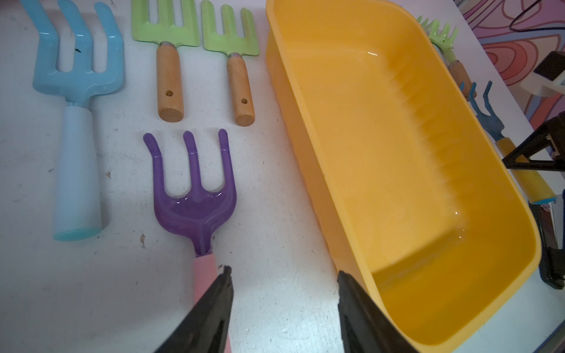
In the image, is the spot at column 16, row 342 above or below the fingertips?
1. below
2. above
1
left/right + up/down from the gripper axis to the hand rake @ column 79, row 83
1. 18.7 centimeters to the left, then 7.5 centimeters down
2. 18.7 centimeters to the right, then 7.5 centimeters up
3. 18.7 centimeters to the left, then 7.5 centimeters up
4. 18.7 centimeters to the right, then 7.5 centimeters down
3
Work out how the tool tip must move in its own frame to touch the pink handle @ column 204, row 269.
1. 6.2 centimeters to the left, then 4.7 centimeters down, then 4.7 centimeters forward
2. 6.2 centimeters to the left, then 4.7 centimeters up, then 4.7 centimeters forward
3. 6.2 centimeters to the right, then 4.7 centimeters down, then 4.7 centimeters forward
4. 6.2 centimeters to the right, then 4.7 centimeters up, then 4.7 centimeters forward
1
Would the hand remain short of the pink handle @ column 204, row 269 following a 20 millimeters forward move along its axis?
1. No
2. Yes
2
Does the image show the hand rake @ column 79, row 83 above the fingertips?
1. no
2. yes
2
